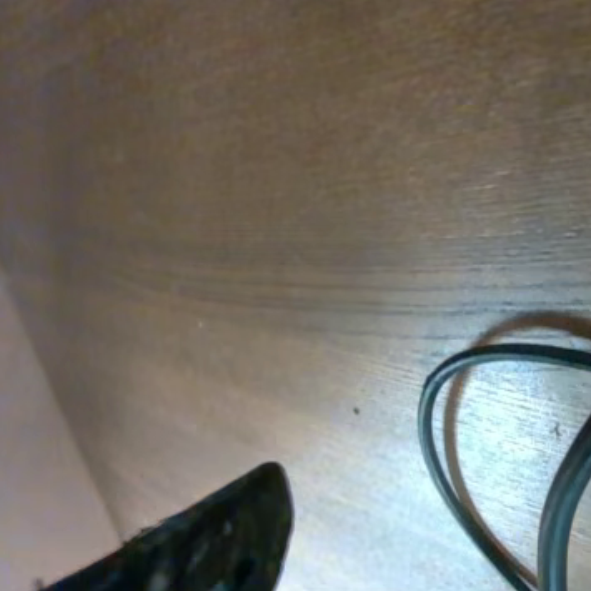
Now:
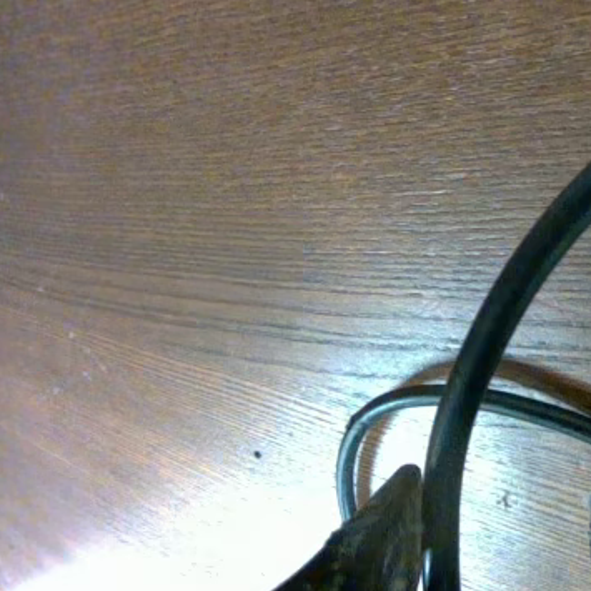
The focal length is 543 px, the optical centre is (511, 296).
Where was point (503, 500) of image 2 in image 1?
[555, 430]
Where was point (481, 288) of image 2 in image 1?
[527, 260]
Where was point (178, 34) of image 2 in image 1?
[279, 76]
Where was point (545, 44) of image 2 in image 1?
[562, 68]
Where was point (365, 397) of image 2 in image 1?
[440, 355]
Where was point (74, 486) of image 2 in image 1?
[206, 452]
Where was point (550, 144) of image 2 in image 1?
[571, 144]
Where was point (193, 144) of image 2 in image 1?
[294, 162]
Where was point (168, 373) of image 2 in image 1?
[281, 350]
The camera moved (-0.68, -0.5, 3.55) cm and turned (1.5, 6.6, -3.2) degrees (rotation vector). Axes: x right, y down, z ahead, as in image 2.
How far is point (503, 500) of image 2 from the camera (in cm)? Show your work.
Match in image 1: (555, 430)
Lens distortion: small
With the camera's turn undone = (555, 430) rotated by (-1.5, -6.6, 3.2) degrees = (484, 445)
Parallax in y = 445 − 500 = -55 px
Pixels from centre = 445 − 296 = 149 px
Depth = (focal length × move down − pixels from centre × move ahead) / parallax = (543 × (-0.5) − 149 × 3.55) / (-55) = (-271.5 − 528.95) / (-55) = -800.45 / (-55) = 14.6 cm
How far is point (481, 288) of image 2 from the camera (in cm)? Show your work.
Match in image 1: (527, 260)
Lens distortion: small
With the camera's turn undone = (527, 260) rotated by (-1.5, -6.6, 3.2) degrees = (466, 273)
Parallax in x = 466 − 481 = -15 px
Pixels from centre = 466 − 511 = -45 px
Depth = (focal length × move right − pixels from centre × move ahead) / parallax = (543 × (-0.68) − (-45) × 3.55) / (-15) = (-369.24 − (-159.75)) / (-15) = -209.49 / (-15) = 14.0 cm
